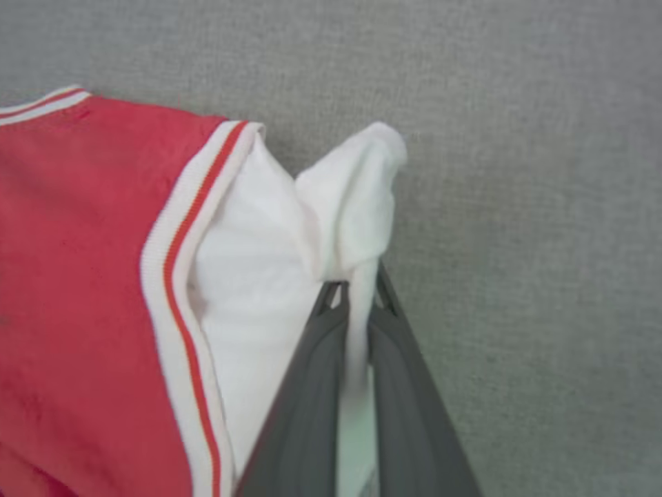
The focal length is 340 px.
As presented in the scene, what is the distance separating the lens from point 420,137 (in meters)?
0.140

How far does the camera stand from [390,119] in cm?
14.2

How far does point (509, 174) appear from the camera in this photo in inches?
5.25

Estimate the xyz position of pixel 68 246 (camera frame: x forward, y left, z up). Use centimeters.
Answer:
(14.8, 11.2, 0.1)

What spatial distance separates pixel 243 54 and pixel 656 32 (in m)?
0.187

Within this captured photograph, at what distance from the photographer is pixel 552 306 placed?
12.7cm

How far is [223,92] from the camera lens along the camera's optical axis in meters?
0.154

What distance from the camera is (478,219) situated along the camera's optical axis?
133 millimetres

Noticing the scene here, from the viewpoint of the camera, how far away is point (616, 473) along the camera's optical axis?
119mm

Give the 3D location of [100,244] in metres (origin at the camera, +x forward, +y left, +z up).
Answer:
(0.144, 0.096, 0.002)

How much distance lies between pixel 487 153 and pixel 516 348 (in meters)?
0.080

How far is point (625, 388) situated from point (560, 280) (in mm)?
49

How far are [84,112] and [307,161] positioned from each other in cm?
10.6

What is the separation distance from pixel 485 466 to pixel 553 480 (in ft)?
0.089

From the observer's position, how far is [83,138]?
15.4 centimetres

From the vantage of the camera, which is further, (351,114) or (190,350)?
(351,114)

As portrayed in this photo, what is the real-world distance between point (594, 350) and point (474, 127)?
102 mm

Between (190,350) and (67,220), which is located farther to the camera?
(67,220)

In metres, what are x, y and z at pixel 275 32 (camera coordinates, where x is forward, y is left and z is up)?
(0.155, 0.026, 0.100)

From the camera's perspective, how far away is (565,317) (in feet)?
0.413
